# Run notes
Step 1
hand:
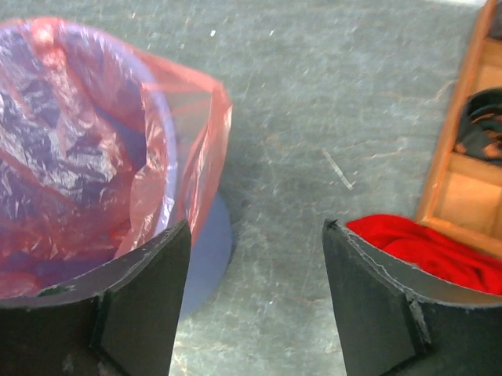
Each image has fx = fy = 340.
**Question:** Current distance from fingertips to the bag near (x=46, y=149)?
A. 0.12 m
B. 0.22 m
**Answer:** B. 0.22 m

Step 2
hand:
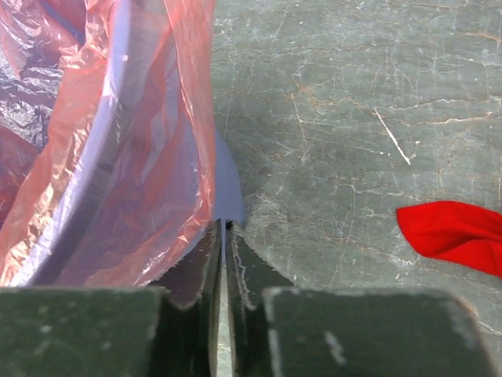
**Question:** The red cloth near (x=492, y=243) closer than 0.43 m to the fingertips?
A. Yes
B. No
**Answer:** A. Yes

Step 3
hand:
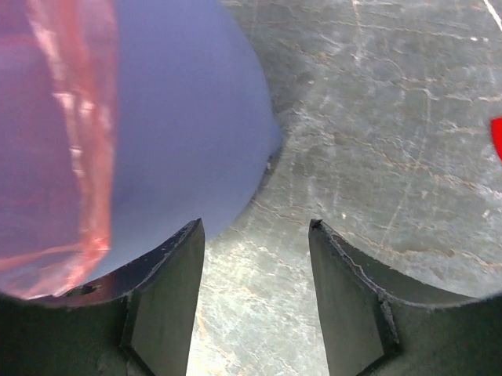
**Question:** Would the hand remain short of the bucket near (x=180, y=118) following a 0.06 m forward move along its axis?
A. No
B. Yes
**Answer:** A. No

